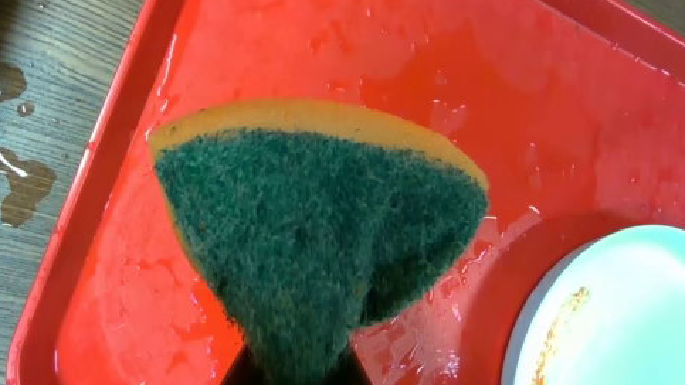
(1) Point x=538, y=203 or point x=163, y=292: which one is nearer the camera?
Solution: Point x=163, y=292
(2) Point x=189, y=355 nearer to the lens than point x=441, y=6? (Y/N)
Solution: Y
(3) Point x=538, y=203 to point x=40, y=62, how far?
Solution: 0.257 metres
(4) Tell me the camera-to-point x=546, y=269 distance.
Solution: 0.271 metres
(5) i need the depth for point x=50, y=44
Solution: 0.179 metres
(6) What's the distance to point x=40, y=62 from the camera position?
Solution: 0.177 metres
